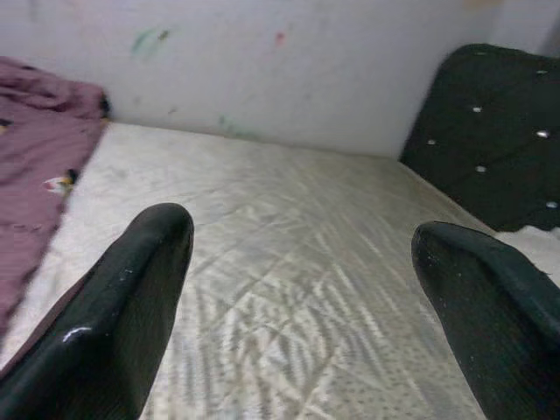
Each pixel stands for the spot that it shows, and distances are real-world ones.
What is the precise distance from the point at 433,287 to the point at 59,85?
1.27 m

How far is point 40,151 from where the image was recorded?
872mm

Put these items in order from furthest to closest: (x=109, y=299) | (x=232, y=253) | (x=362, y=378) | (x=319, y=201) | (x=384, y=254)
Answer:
(x=319, y=201) → (x=384, y=254) → (x=232, y=253) → (x=362, y=378) → (x=109, y=299)

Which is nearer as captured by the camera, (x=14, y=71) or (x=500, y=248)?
(x=500, y=248)

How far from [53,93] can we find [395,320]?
3.708 ft

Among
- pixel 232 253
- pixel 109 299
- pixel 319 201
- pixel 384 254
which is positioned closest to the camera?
pixel 109 299

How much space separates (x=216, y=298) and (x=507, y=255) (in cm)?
61.0

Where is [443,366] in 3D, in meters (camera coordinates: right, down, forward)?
(0.294, 0.286, 0.636)

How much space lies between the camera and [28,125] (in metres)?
0.96

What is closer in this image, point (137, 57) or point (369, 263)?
point (369, 263)

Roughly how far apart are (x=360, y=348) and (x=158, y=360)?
0.60 meters

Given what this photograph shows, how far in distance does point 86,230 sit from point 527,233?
109.7 centimetres

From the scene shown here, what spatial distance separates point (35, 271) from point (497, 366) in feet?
2.29

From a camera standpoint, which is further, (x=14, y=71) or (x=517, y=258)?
(x=14, y=71)

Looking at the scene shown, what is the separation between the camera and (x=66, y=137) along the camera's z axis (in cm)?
95.9

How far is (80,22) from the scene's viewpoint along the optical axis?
108.3 centimetres

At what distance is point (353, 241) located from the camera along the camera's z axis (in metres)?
0.94

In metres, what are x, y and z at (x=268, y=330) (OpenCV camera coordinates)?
(-0.021, 0.211, 0.609)

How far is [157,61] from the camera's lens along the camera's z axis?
120.1 centimetres

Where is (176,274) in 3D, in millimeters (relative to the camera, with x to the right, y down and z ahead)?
(-27, 17, 92)

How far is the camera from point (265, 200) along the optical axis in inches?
39.69

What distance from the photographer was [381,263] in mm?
880

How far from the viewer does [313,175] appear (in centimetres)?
126.6
